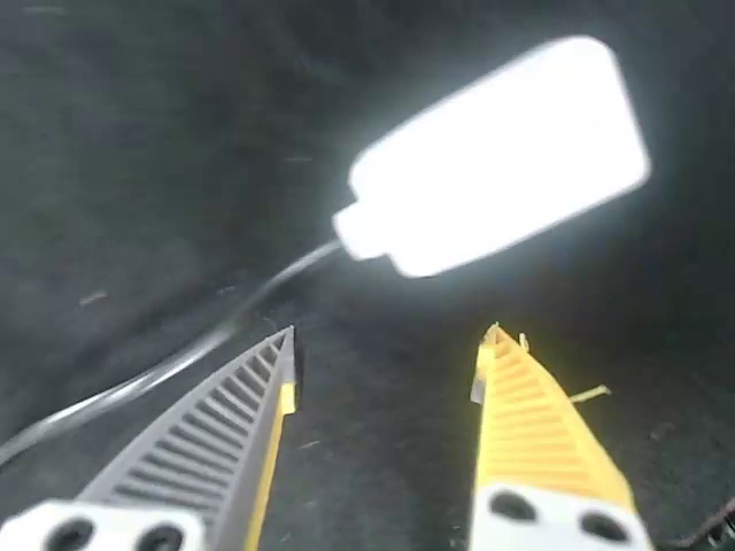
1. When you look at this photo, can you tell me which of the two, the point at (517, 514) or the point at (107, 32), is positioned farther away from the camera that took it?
The point at (107, 32).
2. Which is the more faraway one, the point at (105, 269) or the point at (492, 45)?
The point at (105, 269).
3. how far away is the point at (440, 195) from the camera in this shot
121 mm.
